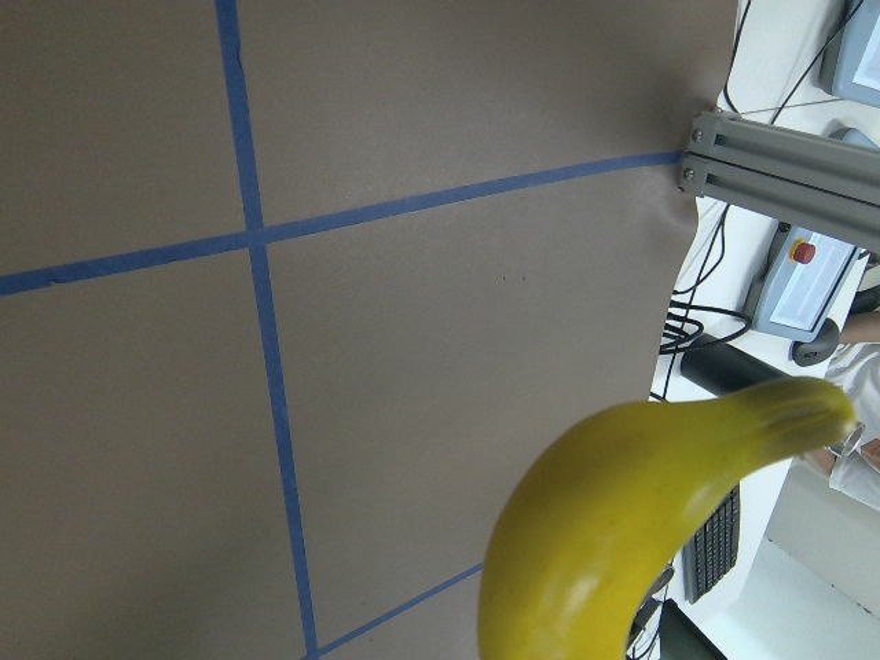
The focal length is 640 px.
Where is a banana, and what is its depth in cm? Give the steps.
Pixel: (615, 495)
Opposite edges: (568, 430), (681, 544)
Size in pixels = √((681 - 568)² + (544 - 430)²) = 161 px
Real size ≈ 4.2 cm
Distance from the camera = focal length · real size / size in pixels = 640 · 4.2 / 161 = 16.7 cm
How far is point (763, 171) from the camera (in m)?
0.49
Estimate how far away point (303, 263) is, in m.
0.39
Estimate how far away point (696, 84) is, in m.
0.51
